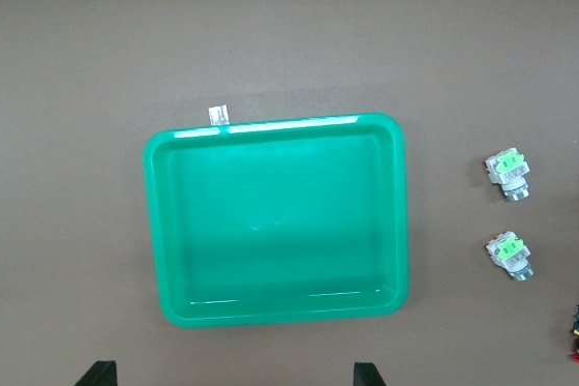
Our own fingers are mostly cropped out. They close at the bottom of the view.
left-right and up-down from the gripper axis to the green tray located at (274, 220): right: 27 mm / up: 27 mm
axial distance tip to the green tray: 386 mm
